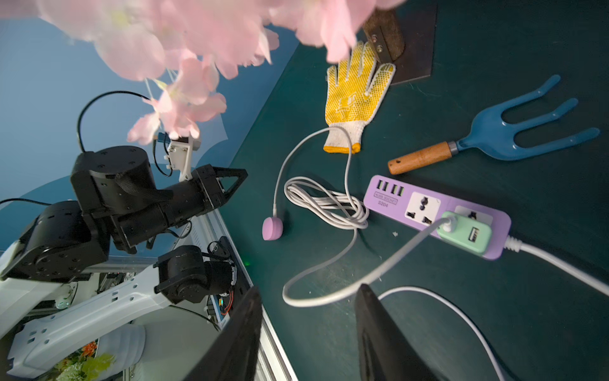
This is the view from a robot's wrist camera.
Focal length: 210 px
<question>When the yellow glove located at (x=356, y=96) is moved to the plug located at (x=464, y=232), does it go right or left in the photo?</question>
<answer>right</answer>
<question>Closer to the gripper's fingertips: the lilac case located at (x=407, y=203) or the wooden handle located at (x=434, y=154)?</question>
<answer>lilac case</answer>
<question>Seen from the camera, does the lilac case located at (x=407, y=203) have to move closer or farther to get over to the yellow glove located at (x=356, y=96)?</question>
<answer>farther</answer>
<question>As seen in the frame, should the wooden handle located at (x=434, y=154) be carried up or down to reach the plug located at (x=464, y=232)?</question>
<answer>down</answer>
<question>With the yellow glove located at (x=356, y=96) as the destination, does the plug located at (x=464, y=232) travel closer to the camera or farther from the camera?</question>
<answer>farther</answer>
<question>To be placed on the yellow glove located at (x=356, y=96), does the wooden handle located at (x=434, y=154) have to go down or up in the frame?</question>
<answer>up</answer>
